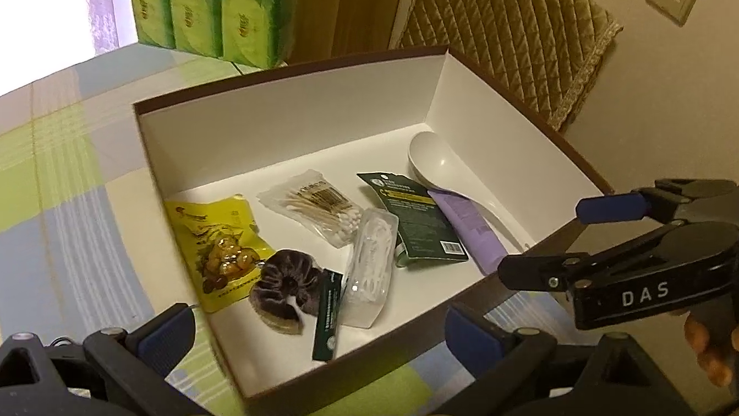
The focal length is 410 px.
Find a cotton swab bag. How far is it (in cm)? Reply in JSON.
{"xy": [312, 205], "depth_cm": 37.0}
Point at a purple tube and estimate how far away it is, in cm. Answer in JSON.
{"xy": [472, 227], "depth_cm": 37.7}
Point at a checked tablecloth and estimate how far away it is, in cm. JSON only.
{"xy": [26, 216], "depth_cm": 34.6}
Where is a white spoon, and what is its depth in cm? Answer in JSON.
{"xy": [444, 167], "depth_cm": 45.4}
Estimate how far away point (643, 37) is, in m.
0.505
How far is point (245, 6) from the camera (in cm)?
48.2
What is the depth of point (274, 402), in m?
0.191
